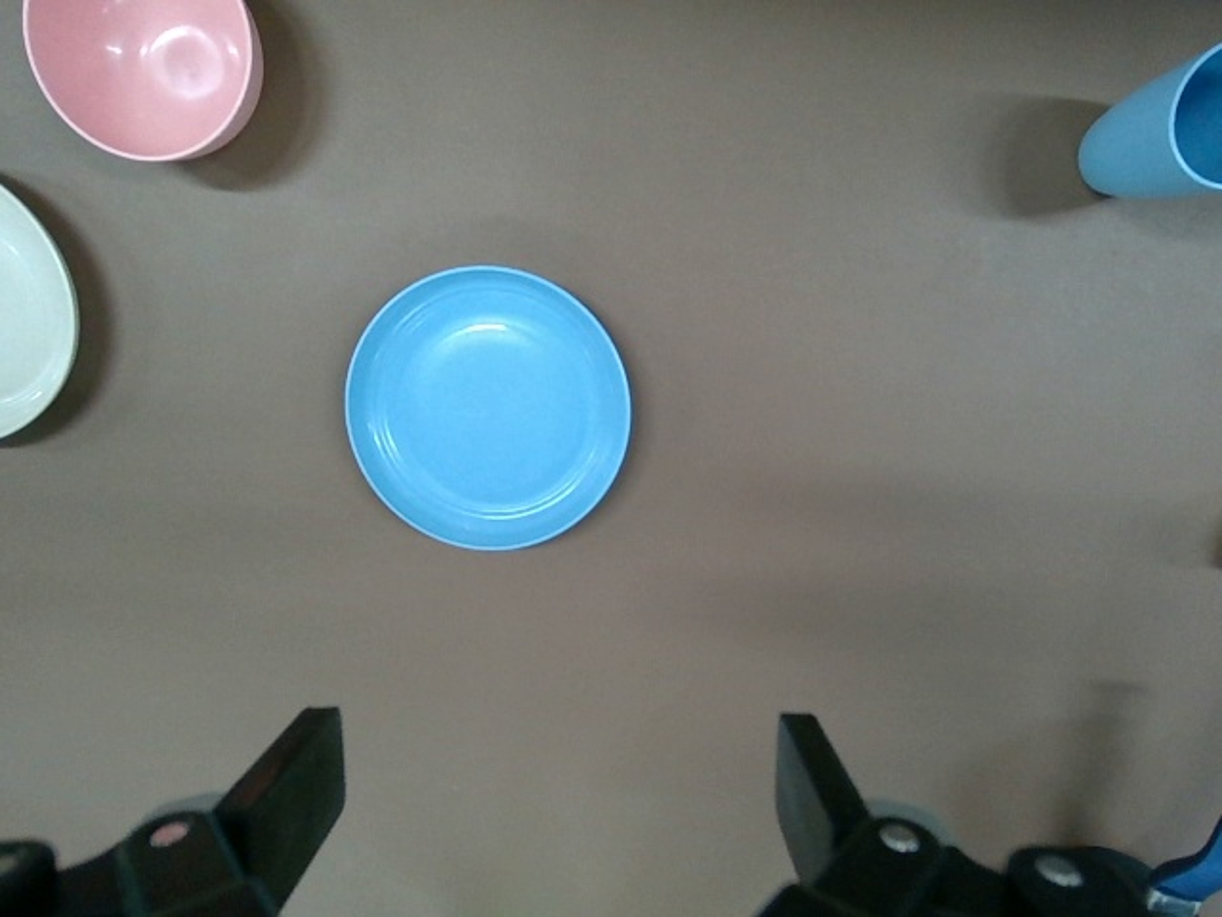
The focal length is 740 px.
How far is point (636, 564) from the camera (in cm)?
55.9
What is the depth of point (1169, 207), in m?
0.501
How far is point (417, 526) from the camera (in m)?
0.537
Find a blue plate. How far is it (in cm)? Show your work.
Pixel: (489, 405)
Opposite edges: (346, 407), (629, 407)
Span in pixels = 629 - 346 = 283 px
True span ≈ 20.0 cm
Distance from the camera = focal length * true span / span in pixels = 740 * 20.0 / 283 = 52.3 cm
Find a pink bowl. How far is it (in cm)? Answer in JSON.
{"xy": [155, 81], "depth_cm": 48.3}
